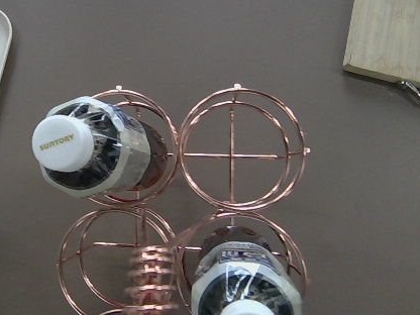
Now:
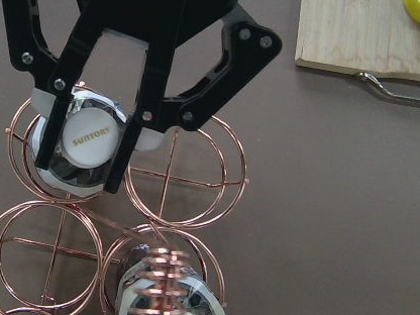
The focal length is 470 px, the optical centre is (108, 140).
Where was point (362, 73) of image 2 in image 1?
[404, 81]
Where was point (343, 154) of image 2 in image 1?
[381, 153]
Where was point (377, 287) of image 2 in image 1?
[404, 272]
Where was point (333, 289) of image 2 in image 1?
[365, 271]
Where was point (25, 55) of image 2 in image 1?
moved
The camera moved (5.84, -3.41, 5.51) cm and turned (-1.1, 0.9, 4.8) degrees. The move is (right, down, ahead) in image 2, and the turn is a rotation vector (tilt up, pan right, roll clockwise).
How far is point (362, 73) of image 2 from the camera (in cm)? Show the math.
Match in image 1: (404, 81)
Lens distortion: small
Without the rotation = (404, 81) rotated by (1.1, -0.9, -4.8) degrees = (388, 48)
Shift in x = 388 - 362 = 26 px
Pixels from centre = 388 - 108 = 280 px
Depth = (focal length * move right - pixels from centre * move ahead) / shift = (470 * 5.84 - 280 * 5.51) / 26 = (2744.8 - 1542.8) / 26 = 1202 / 26 = 46.2 cm
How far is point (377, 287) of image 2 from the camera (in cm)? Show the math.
Match in image 1: (404, 272)
Lens distortion: small
Without the rotation = (404, 272) rotated by (1.1, -0.9, -4.8) degrees = (402, 237)
Shift in y = 237 - 287 = -50 px
Pixels from centre = 237 - 140 = 97 px
Depth = (focal length * move down - pixels from centre * move ahead) / shift = (470 * (-3.41) - 97 * 5.51) / (-50) = (-1602.7 - 534.47) / (-50) = -2137.17 / (-50) = 42.7 cm
